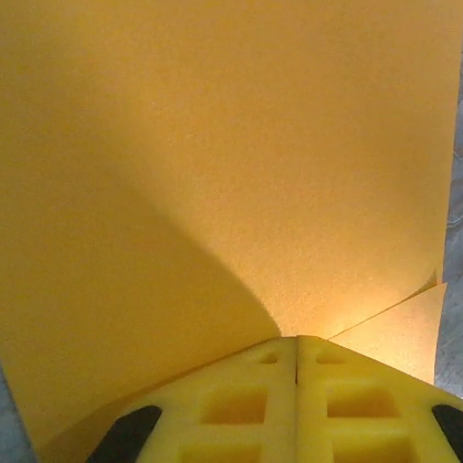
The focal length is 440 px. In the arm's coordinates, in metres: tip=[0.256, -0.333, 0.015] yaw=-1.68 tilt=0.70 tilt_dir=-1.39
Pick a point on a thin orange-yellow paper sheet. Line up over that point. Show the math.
Thin orange-yellow paper sheet: at (191, 130)
Going straight down, the gripper lands at: (289, 359)
Error right in the image: about -0.021 m
Error up in the image: about 0.050 m
Image right, in the arm's axes = (cos(yaw), sin(yaw)) = (cos(-1.68), sin(-1.68)) = (-0.109, -0.994)
Image up, in the arm's axes = (-sin(yaw), cos(yaw)) = (0.994, -0.109)
Move = error right * image right + error up * image up = -0.021 * (-0.109, -0.994) + 0.050 * (0.994, -0.109) = (0.052, 0.015) m
Goal = tip + move = (0.256, -0.333) + (0.052, 0.015) = (0.308, -0.318) m
Length of the move = sqrt(0.052^2 + 0.015^2) = 0.054 m
Already lined up (within 0.02 m)? 0.054 >= 0.02, so no
